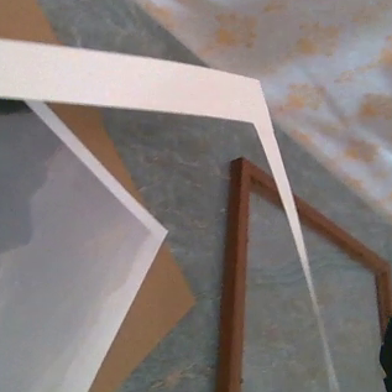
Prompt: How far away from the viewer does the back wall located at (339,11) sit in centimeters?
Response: 52.3

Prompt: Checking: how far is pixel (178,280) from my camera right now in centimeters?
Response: 42.9

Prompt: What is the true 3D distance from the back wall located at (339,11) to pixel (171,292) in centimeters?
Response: 34.3

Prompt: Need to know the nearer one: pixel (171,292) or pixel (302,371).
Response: pixel (171,292)

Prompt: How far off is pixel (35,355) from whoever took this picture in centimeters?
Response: 31.0

